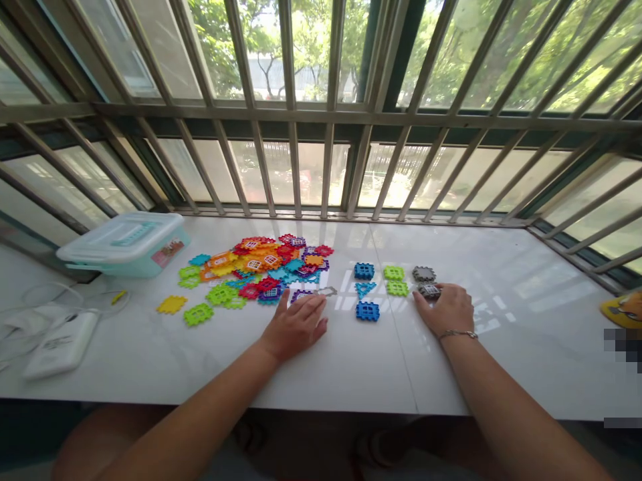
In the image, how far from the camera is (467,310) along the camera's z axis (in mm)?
441

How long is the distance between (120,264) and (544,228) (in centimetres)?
135.3

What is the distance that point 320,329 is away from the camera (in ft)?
1.326

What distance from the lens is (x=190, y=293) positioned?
522 millimetres

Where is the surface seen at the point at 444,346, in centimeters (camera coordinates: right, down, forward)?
(24.6, 28.0, 40.4)

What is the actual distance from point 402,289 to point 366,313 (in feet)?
0.459

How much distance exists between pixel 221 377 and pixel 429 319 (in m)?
0.421

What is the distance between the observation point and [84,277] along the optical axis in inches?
21.50

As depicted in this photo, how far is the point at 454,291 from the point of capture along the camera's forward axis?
1.546 ft

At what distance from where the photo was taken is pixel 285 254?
623 mm

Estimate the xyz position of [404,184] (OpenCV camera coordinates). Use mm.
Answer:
(2088, -1824, 5200)

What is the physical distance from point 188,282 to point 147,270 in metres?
0.108

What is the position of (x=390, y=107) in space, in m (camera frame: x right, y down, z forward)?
(0.179, -0.452, 0.543)

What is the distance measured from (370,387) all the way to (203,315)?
0.393m

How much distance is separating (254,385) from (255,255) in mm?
376

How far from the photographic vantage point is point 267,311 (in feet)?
1.595

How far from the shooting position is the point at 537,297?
0.824 m

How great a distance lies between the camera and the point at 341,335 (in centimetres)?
43.8
